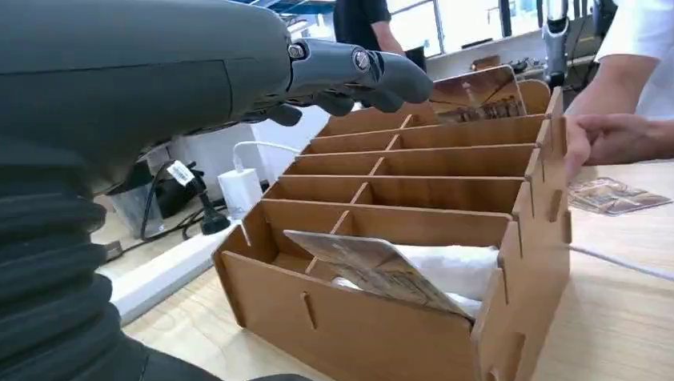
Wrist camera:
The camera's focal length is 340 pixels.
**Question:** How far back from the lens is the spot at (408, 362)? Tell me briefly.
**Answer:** Approximately 0.158 meters.

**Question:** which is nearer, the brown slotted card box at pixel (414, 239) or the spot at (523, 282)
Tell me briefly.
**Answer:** The spot at (523, 282) is closer.

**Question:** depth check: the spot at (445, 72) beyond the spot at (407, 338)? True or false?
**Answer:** True

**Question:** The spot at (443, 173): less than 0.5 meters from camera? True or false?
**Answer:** True

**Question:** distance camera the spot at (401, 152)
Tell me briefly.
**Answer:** Depth: 0.237 meters.

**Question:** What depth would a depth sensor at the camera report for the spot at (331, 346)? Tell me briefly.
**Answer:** Depth: 0.199 meters.

